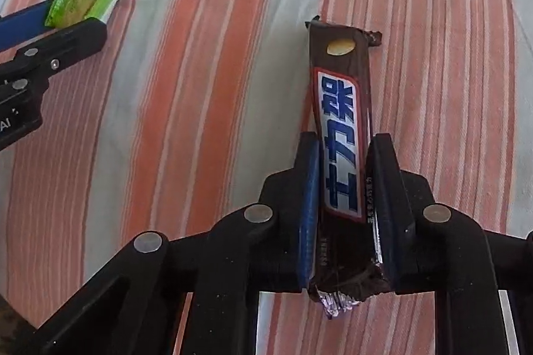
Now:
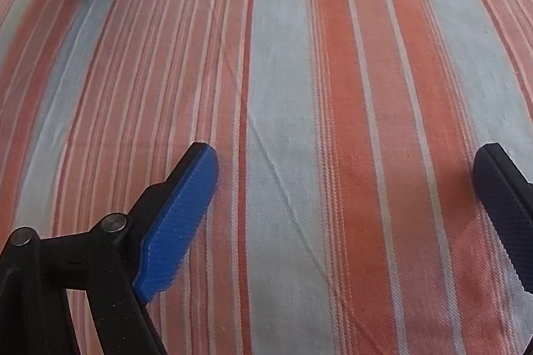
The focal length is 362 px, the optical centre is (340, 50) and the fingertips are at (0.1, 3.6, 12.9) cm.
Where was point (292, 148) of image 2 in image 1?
out of view
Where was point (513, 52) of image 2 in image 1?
out of view
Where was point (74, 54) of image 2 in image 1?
out of view
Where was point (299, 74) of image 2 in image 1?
out of view
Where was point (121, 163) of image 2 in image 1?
[394, 43]
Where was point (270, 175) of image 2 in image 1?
out of view
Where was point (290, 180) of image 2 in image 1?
out of view
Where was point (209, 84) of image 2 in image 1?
out of view
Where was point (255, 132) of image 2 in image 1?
[521, 26]
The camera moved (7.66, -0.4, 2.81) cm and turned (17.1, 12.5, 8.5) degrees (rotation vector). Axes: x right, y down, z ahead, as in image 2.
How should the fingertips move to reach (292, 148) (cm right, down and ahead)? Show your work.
Same point in image 1: out of view, so can't triangulate
Depth by eye ≈ 12.1 cm
Right of the camera ≈ -1.7 cm
Down from the camera ≈ 3.4 cm
From the fingertips = (right, down, depth) - fingertips = (-1.7, 3.4, 12.1) - (0.1, 3.6, 12.9) = (-1.8, -0.2, -0.8) cm
Is that point where the fingertips would close? yes
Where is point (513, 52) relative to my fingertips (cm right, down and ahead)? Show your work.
Same point in image 1: out of view, so can't triangulate
Depth by eye ≈ 14.4 cm
Right of the camera ≈ 7.5 cm
Down from the camera ≈ 0.1 cm
From the fingertips = (right, down, depth) - fingertips = (7.5, 0.1, 14.4) - (0.1, 3.6, 12.9) = (7.4, -3.5, 1.5) cm
Is that point where the fingertips would close? no
